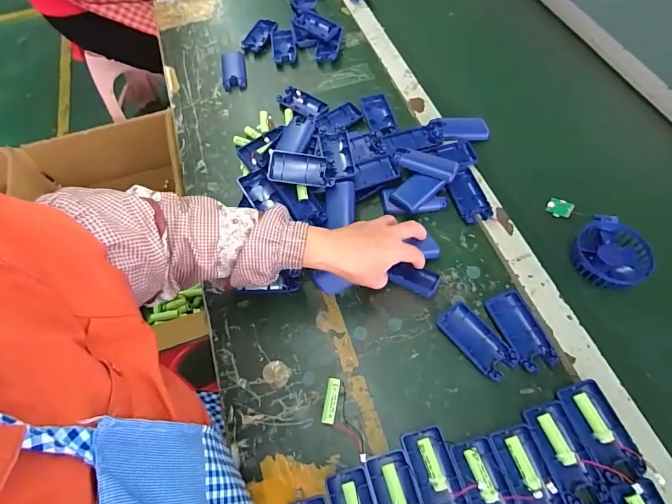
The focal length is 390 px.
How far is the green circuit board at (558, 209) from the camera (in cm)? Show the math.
Edges: (546, 203), (571, 213)
True size ≈ 3.8 cm
Size in the image = sqrt((571 - 546)^2 + (213 - 203)^2) = 27 px
Depth = focal length * true size / size in the image = 390 * 3.8 / 27 = 54.9 cm
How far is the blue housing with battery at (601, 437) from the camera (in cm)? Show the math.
Edges: (571, 385), (633, 481)
True size ≈ 11.7 cm
Size in the image = sqrt((633 - 571)^2 + (481 - 385)^2) = 114 px
Depth = focal length * true size / size in the image = 390 * 11.7 / 114 = 40.0 cm
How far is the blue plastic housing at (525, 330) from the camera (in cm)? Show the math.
Edges: (503, 293), (550, 365)
True size ≈ 10.2 cm
Size in the image = sqrt((550 - 503)^2 + (365 - 293)^2) = 86 px
Depth = focal length * true size / size in the image = 390 * 10.2 / 86 = 46.3 cm
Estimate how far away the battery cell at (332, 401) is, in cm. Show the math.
Edges: (335, 377), (327, 424)
True size ≈ 5.4 cm
Size in the image = sqrt((335 - 327)^2 + (424 - 377)^2) = 48 px
Depth = focal length * true size / size in the image = 390 * 5.4 / 48 = 43.9 cm
